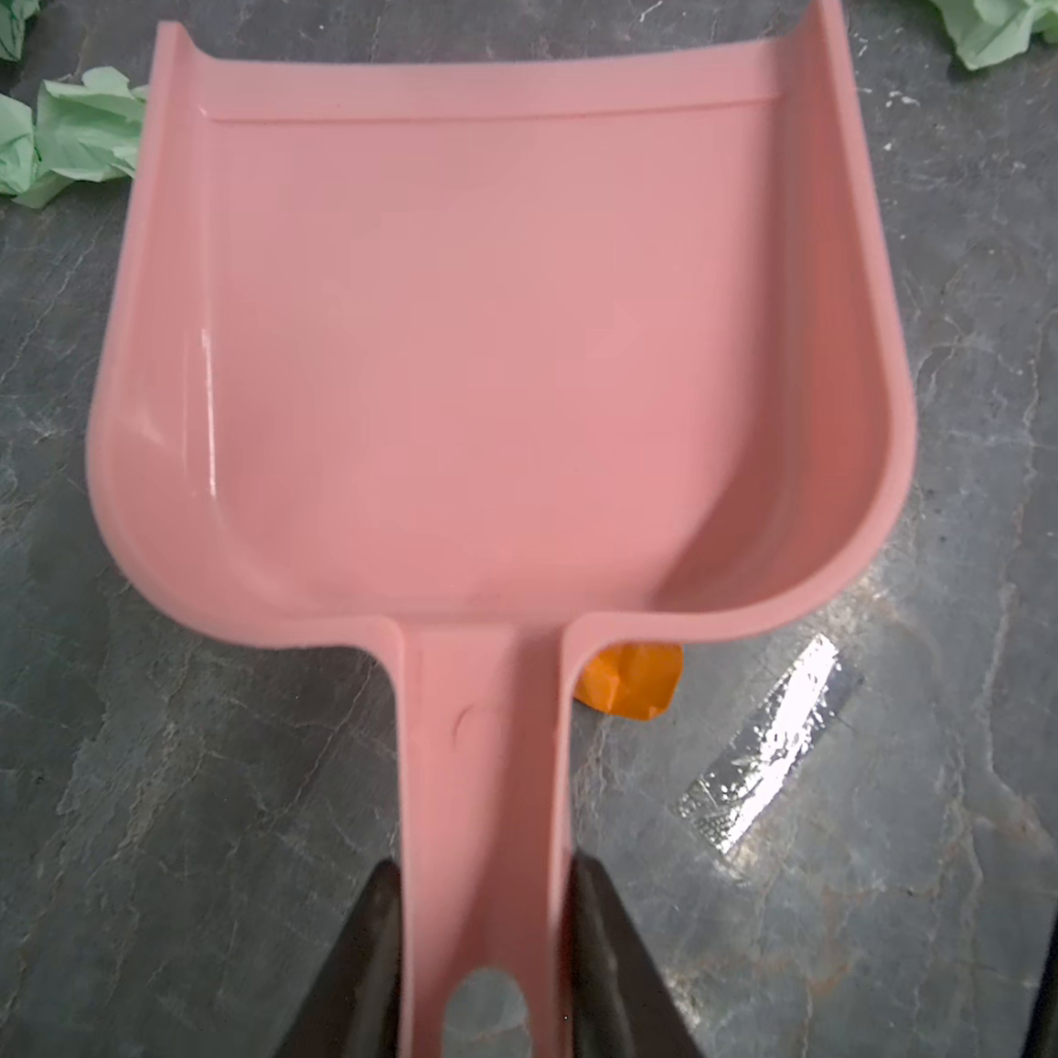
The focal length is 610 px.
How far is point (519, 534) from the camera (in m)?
0.13
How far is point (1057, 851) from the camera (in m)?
0.18
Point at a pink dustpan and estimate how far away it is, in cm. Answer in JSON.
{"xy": [503, 358], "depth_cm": 13.3}
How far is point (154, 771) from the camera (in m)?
0.18
